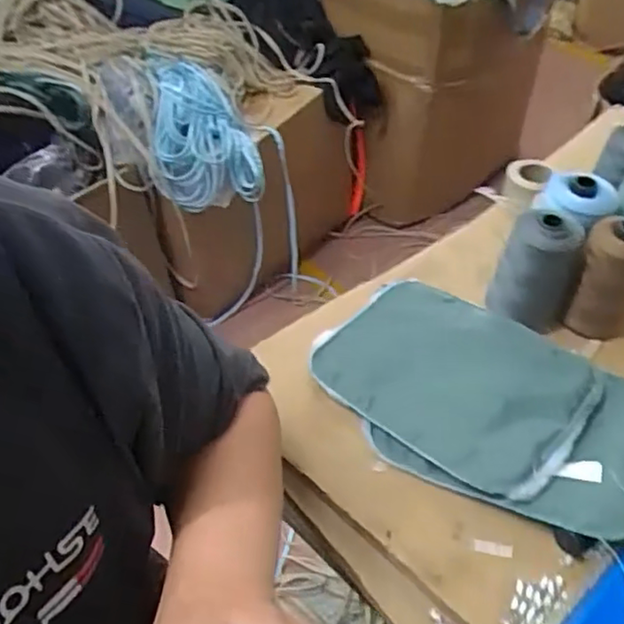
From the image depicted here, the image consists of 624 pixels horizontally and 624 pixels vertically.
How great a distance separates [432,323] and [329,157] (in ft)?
3.187

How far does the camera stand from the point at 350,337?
2.014 feet

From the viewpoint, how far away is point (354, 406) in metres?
0.551

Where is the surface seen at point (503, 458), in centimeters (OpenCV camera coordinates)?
(15.2, 11.6, 50.0)

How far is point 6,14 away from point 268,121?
0.630m

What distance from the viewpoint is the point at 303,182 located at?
1.603m

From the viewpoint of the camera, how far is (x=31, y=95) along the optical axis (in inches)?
49.36

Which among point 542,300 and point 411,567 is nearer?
point 411,567

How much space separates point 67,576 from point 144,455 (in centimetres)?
6.2

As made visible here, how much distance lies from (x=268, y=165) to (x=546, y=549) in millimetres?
1120

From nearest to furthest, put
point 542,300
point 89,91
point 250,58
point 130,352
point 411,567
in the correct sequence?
point 130,352 < point 411,567 < point 542,300 < point 89,91 < point 250,58

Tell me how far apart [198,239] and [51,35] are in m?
0.600

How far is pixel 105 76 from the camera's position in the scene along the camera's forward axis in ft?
4.109

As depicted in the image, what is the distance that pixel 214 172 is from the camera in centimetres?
129.4

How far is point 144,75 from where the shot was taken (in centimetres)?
129.8

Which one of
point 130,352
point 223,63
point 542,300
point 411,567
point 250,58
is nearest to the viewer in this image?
point 130,352

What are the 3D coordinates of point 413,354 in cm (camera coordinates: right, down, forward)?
(9.4, 4.0, 58.2)

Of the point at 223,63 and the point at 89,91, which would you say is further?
the point at 223,63

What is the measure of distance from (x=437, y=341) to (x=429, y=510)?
0.160 meters

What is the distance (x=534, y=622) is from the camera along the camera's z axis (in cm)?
44.0

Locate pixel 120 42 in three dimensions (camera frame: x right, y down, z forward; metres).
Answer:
(-0.442, -0.623, 1.460)

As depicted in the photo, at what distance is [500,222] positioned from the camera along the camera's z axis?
0.734 m

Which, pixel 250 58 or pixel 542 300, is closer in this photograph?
pixel 542 300
